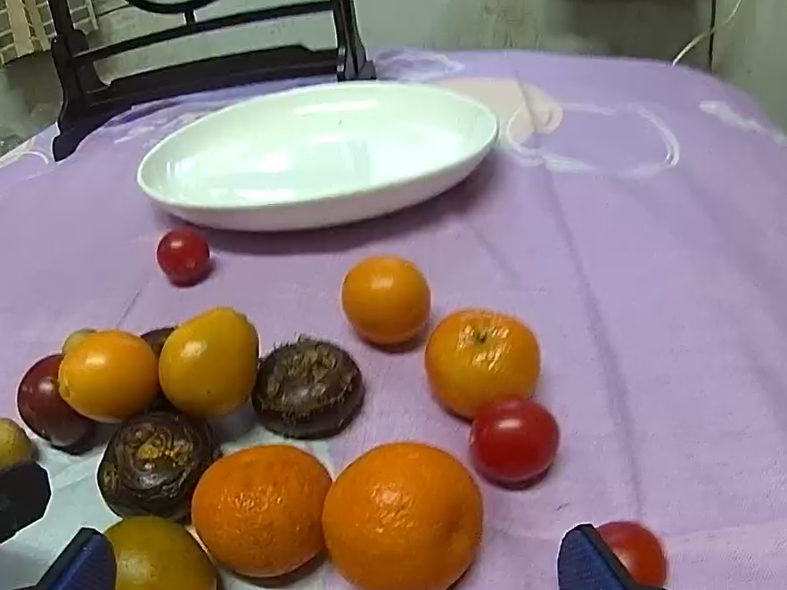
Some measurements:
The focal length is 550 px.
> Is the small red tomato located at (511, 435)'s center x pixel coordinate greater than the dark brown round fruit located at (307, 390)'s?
Yes.
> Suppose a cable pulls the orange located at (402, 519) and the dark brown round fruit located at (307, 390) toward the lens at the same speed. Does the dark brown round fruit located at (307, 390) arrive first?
No.
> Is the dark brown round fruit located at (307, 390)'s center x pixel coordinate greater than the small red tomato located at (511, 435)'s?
No.
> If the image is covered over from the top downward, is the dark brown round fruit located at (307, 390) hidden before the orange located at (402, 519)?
Yes.
